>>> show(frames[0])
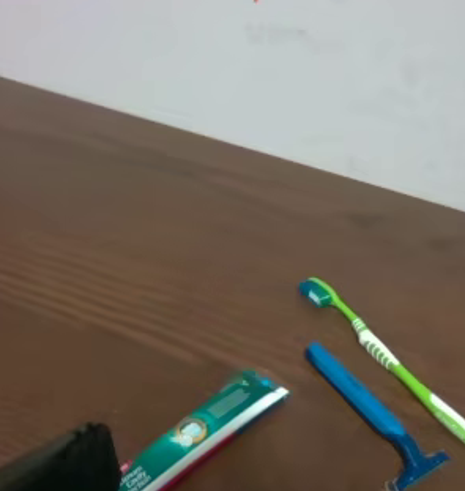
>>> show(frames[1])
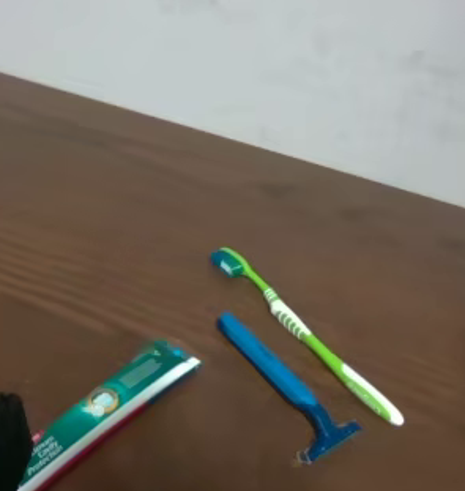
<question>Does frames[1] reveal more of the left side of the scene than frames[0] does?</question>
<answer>no</answer>
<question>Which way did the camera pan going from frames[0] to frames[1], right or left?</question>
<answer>right</answer>
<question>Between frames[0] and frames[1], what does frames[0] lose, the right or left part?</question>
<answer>right</answer>
